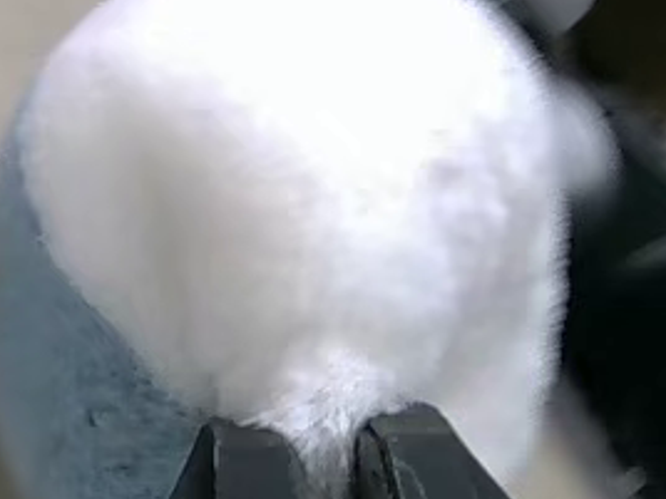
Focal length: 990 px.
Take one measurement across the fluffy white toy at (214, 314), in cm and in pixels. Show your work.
Actual span ≈ 7.4 cm
Opposite edges: (15, 475), (536, 55)
Apparent span = √((536 − 15)² + (475 − 55)²) = 669 px
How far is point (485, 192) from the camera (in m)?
0.095
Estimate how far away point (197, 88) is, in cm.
9.0
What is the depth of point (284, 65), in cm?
9.2
